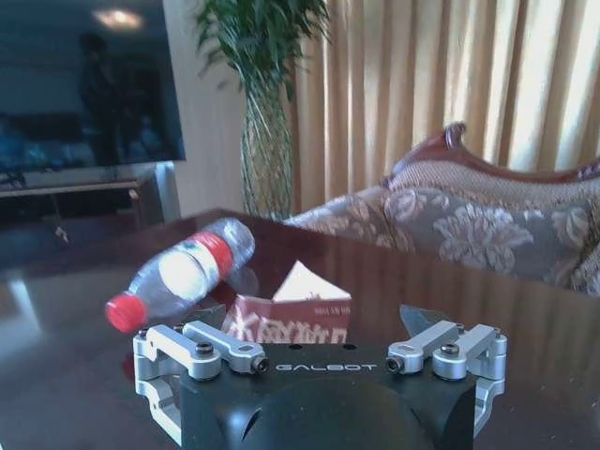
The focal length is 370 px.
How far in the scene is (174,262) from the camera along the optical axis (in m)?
0.384

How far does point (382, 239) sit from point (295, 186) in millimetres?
1504

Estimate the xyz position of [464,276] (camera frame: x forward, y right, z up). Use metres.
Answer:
(0.426, 0.196, -0.057)

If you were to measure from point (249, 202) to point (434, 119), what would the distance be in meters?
1.170

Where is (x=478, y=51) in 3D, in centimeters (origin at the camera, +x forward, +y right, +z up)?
(184.5, 92.5, 89.5)

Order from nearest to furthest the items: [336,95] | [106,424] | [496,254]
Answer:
[106,424], [496,254], [336,95]

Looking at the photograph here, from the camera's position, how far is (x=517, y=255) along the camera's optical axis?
120.7 centimetres

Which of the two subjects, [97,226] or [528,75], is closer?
[528,75]

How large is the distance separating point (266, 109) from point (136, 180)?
3.022 feet

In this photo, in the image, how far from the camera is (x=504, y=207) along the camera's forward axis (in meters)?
1.282

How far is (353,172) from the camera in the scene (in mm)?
2499

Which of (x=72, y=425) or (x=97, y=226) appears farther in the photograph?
(x=97, y=226)

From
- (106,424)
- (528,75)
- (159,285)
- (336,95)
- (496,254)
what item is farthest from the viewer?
(336,95)

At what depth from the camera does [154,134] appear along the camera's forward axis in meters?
2.220

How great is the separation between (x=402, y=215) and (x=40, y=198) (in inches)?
72.28

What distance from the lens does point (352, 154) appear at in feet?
8.066

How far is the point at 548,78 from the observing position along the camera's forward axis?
5.497 feet

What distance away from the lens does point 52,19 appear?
1.840 meters

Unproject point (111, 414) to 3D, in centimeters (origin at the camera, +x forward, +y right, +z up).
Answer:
(26.7, -13.6, -13.8)

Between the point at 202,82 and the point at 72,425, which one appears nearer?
the point at 72,425

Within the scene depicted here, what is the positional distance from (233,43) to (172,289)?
5.928ft

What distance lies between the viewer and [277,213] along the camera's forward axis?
7.163ft

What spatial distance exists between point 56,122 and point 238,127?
1.267 m
